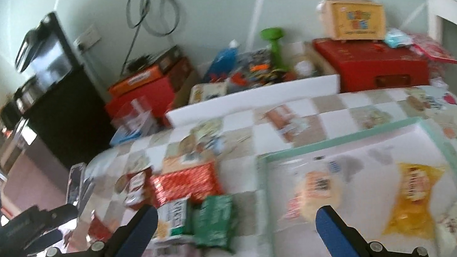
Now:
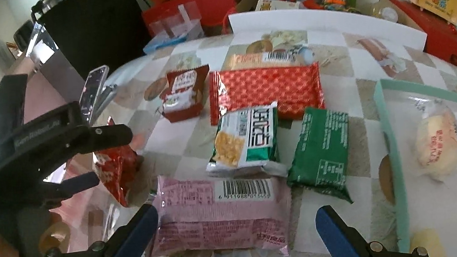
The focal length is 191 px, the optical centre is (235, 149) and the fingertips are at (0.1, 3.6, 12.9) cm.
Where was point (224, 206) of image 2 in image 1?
out of view
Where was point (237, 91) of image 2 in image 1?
[167, 189]
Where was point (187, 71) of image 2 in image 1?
[138, 172]
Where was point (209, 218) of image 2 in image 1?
out of view
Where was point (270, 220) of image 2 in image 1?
out of view
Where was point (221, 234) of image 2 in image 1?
out of view
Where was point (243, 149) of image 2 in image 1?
[168, 229]
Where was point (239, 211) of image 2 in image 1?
out of view
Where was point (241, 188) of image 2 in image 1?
[166, 251]
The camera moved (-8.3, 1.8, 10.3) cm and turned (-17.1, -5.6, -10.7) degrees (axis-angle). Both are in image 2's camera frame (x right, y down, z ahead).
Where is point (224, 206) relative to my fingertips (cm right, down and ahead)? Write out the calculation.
Same point in image 1: out of view, so can't triangulate
Depth by eye: about 11.6 cm
Right of the camera = (x - centre x) * depth / focal length = (224 - 235) * 11.6 / 191 = -0.7 cm
Down from the camera = (y - centre y) * depth / focal length = (206 - 149) * 11.6 / 191 = 3.5 cm
Offset = (right, down, depth) - fingertips = (-0.7, 3.5, 11.6) - (0.1, 3.6, 12.9) = (-0.8, -0.1, -1.3) cm
Between the fingers? yes
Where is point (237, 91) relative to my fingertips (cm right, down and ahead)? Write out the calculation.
Same point in image 1: (167, 189)
Lens distortion: too large to triangulate
Depth by eye: about 19.3 cm
Right of the camera: about 0.3 cm
Down from the camera: about -6.1 cm
Offset = (right, down, depth) - fingertips = (0.3, -6.1, 19.3) - (0.1, 3.6, 12.9) = (0.2, -9.7, 6.4) cm
Between the fingers? no
